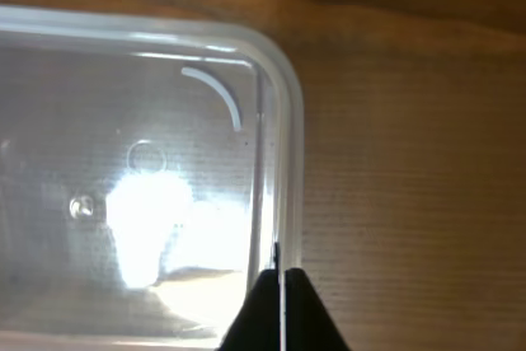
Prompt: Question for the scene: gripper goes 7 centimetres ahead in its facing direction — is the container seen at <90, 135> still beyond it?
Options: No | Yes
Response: Yes

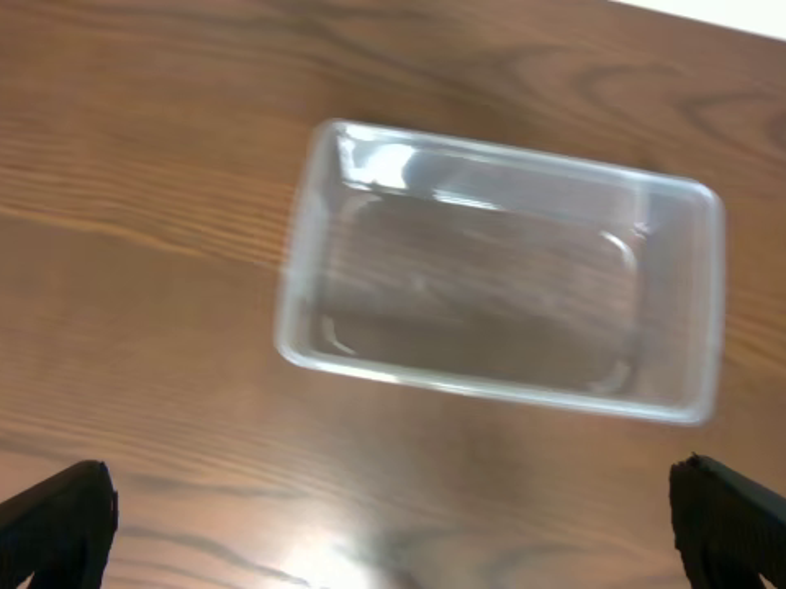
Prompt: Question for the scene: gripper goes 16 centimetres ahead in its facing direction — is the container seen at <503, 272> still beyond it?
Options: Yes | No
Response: Yes

